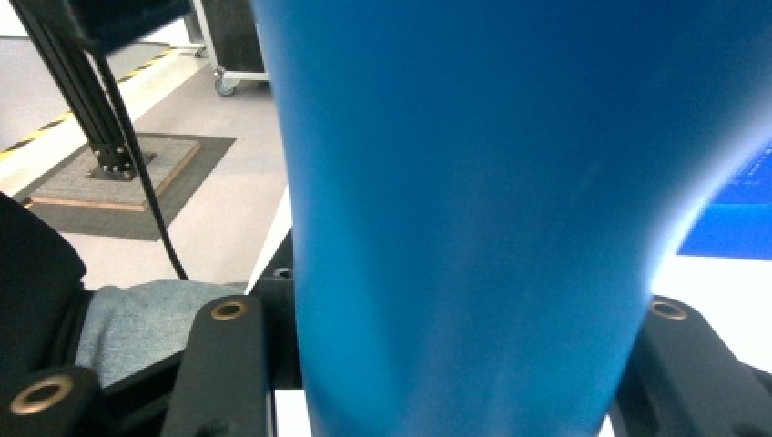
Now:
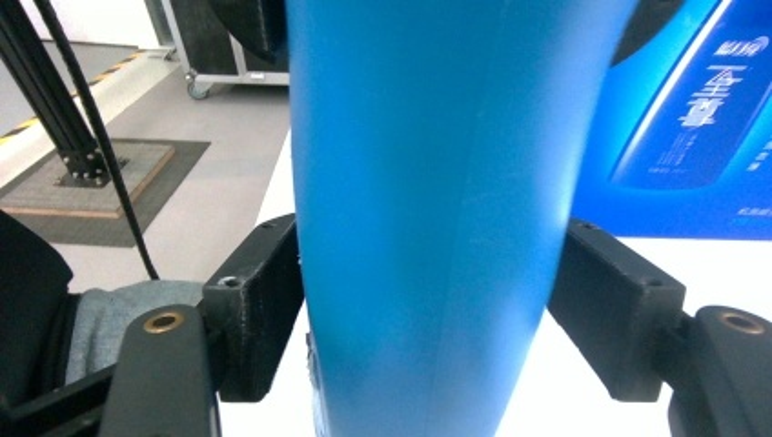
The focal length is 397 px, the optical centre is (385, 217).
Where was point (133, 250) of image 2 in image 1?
[158, 243]
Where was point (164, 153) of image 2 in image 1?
[190, 149]
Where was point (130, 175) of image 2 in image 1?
[156, 170]
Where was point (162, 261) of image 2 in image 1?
[187, 255]
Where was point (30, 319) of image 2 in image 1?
[37, 318]
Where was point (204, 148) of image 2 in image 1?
[230, 144]
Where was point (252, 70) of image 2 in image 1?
hidden
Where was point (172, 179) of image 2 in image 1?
[197, 174]
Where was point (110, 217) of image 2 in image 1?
[136, 210]
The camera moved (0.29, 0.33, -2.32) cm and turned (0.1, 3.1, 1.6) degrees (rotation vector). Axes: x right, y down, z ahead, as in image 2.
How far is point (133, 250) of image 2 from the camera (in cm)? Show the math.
In image 1: (158, 243)
Lens distortion: small
Corrected for the turn = (158, 243) rotated by (-0.1, -3.1, -1.6) degrees = (129, 251)
Shift in x = 129 - 133 = -4 px, too small to triangulate
Estimated depth ≈ 114.1 cm
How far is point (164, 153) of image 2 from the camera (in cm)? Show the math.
In image 1: (190, 149)
Lens distortion: small
Corrected for the turn = (190, 149) rotated by (-0.1, -3.1, -1.6) degrees = (161, 154)
Shift in x = 161 - 164 = -3 px, too small to triangulate
Estimated depth ≈ 159.1 cm
